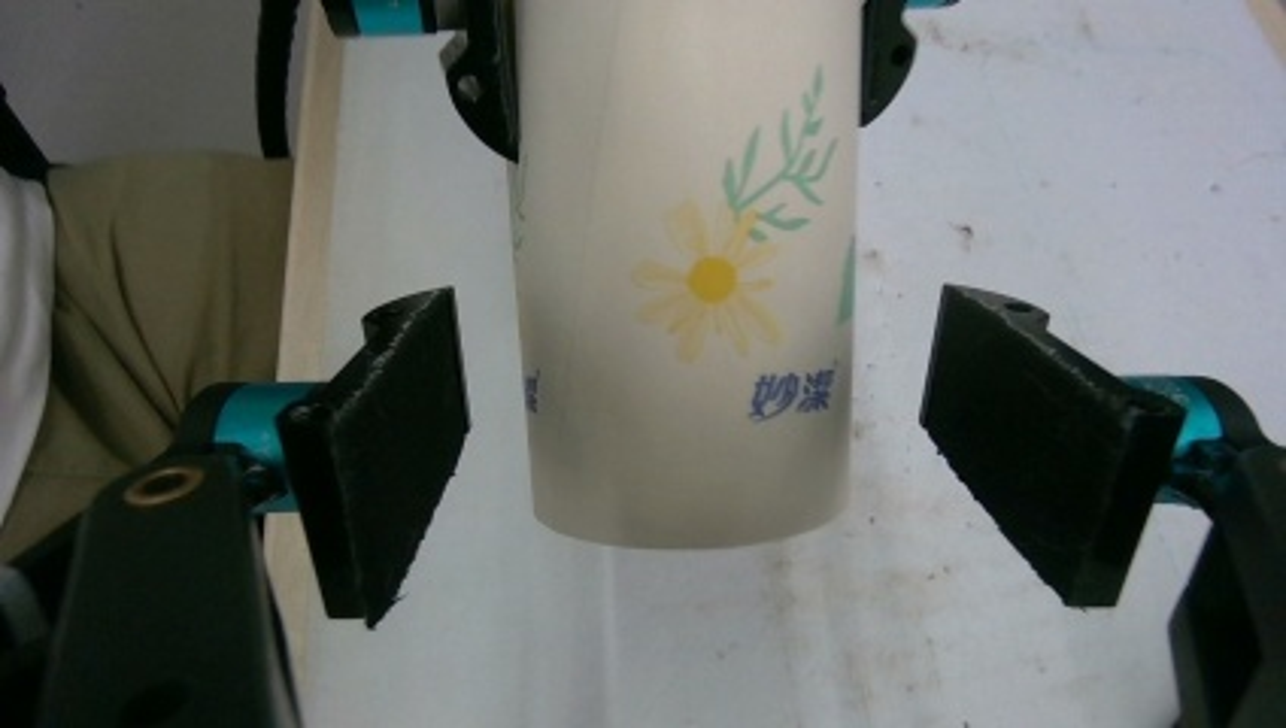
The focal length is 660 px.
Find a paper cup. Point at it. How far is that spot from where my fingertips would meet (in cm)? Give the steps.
Where the fingertips would meet: pixel (694, 401), depth ≈ 11.2 cm
Paper cup: pixel (683, 189), depth ≈ 7.7 cm
Ahead = object depth - fingertip depth = 7.7 - 11.2 = -3.5 cm
Right of the fingertips ≈ -0.4 cm
Down from the fingertips ≈ -2.7 cm
Total distance = sqrt(ahead^2 + right^2 + down^2) = sqrt((-3.5)^2 + (-0.4)^2 + (-2.7)^2) = 4.4 cm
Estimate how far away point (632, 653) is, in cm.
20.0
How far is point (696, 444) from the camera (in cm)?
8.3
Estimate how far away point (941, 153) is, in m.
0.303
